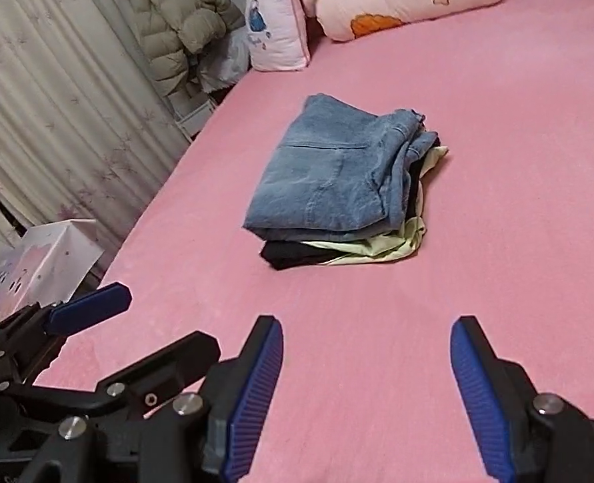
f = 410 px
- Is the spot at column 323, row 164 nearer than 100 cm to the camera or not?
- yes
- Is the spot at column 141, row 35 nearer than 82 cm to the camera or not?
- no
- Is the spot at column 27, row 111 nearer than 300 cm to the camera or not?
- yes
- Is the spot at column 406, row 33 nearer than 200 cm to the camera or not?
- yes
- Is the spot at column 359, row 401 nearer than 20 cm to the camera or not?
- no
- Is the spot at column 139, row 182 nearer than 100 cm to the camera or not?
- no
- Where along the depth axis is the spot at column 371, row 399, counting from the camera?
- 44.2 cm
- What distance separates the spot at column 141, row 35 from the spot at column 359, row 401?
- 188.6 cm
